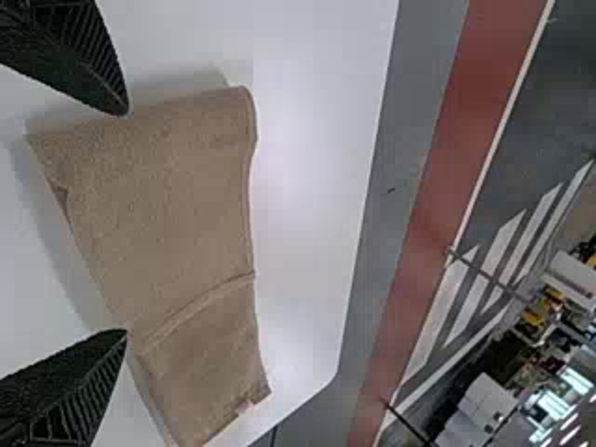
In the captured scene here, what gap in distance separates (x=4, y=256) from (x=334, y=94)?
343mm

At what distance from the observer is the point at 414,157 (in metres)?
2.33

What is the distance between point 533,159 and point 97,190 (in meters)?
4.28

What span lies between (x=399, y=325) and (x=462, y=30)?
2.67 meters

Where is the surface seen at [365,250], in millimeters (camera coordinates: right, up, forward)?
(425, -170, 2547)

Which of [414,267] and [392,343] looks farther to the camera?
[392,343]

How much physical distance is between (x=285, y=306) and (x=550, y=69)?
323.7cm

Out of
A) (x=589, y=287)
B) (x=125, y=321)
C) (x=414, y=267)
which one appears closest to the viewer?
(x=125, y=321)

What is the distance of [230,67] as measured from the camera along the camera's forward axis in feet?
1.13

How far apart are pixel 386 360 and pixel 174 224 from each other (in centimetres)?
420.1

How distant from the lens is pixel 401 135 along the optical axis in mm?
2107

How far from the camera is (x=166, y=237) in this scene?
0.37 meters

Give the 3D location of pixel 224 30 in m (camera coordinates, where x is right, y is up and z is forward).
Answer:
(-0.060, 0.156, 0.323)

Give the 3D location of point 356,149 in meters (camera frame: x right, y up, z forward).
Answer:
(0.075, 0.095, 0.523)

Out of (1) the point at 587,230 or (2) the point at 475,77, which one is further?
(1) the point at 587,230

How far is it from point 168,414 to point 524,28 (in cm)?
275.0

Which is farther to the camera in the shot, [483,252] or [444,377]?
[444,377]

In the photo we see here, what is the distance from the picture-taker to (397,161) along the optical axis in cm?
223.2

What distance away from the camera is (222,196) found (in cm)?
38.5

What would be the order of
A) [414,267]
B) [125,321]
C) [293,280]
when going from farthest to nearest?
[414,267]
[293,280]
[125,321]

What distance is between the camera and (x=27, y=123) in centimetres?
26.8

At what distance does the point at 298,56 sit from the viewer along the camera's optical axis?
384 millimetres

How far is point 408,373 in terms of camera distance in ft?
16.79
